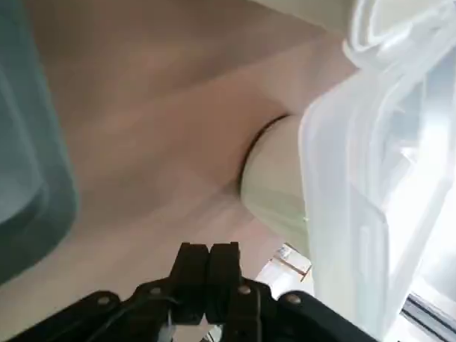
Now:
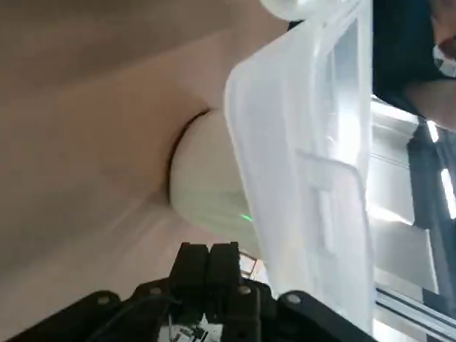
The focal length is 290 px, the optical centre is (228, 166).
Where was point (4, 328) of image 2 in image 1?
[106, 268]
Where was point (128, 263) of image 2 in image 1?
[197, 240]
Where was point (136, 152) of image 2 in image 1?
[217, 148]
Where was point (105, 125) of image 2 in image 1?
[196, 124]
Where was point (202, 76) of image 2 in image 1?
[286, 83]
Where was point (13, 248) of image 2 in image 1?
[119, 211]
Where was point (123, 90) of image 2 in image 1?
[214, 96]
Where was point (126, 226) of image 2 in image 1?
[200, 209]
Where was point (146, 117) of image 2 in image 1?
[230, 119]
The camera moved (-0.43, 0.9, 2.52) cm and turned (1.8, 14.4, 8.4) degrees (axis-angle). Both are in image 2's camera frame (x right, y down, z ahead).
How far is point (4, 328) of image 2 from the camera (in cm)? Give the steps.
In image 1: (106, 268)
Lens distortion: small
Without the rotation = (106, 268) rotated by (-1.8, -14.4, -8.4) degrees = (27, 320)
Shift in x = 27 - 4 = 23 px
Pixels from centre = 27 - 228 = -201 px
Depth = (focal length * move right - pixels from centre * move ahead) / shift = (290 * (-0.43) - (-201) * 2.52) / 23 = (-124.7 - (-506.52)) / 23 = 381.82 / 23 = 16.6 cm
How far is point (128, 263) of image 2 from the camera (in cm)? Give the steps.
In image 1: (197, 240)
Lens distortion: small
Without the rotation = (197, 240) rotated by (-1.8, -14.4, -8.4) degrees = (132, 264)
Shift in x = 132 - 128 = 4 px, too small to triangulate
Estimated depth: about 28.4 cm
